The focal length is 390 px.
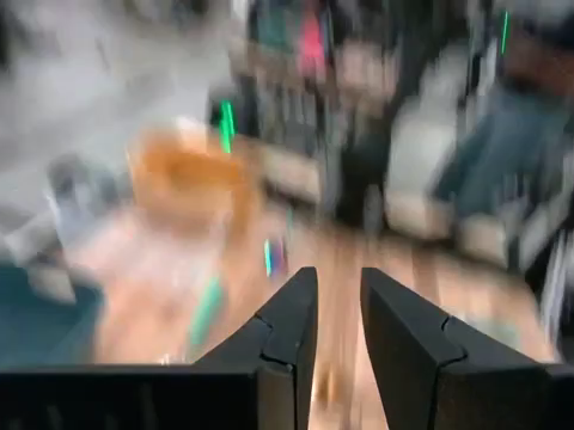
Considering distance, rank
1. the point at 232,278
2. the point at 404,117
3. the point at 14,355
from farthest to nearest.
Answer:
the point at 404,117 > the point at 232,278 > the point at 14,355

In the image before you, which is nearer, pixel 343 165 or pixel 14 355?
pixel 14 355

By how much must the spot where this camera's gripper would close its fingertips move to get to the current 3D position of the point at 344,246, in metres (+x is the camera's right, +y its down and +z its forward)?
(0.085, 0.035, 0.558)

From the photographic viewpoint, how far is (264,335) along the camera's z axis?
6.6 cm

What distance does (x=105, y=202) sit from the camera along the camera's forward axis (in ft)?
1.956

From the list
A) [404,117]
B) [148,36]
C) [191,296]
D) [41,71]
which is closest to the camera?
[191,296]

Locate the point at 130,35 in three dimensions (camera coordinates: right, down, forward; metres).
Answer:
(-1.694, -1.960, 4.298)

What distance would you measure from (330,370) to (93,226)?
38.2cm

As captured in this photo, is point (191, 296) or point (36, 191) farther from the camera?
point (36, 191)

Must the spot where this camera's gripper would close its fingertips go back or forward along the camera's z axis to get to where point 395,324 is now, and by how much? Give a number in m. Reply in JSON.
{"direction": "back", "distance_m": 0.034}

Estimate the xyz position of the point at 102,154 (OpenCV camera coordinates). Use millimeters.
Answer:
(-1086, -356, 2337)

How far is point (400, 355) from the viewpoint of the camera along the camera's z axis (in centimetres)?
7.3

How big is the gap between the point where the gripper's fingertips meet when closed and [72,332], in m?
0.404

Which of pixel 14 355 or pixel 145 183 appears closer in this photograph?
pixel 14 355

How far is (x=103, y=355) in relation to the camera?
411 mm

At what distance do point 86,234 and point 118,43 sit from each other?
4.127 m

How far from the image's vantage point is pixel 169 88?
11.278 ft

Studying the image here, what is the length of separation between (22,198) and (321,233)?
1749 mm

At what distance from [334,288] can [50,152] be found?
7.251 ft

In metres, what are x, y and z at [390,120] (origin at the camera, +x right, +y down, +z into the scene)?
(0.176, -0.162, 0.651)

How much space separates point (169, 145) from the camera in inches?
26.58

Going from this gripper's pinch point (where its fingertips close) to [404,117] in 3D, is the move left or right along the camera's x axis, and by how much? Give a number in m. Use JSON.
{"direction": "right", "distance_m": 0.190}

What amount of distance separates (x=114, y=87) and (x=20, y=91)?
63.8 centimetres

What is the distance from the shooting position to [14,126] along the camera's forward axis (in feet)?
7.787

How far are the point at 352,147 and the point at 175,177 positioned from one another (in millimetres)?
316

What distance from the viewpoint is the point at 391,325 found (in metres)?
0.077

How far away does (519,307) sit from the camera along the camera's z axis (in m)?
0.641
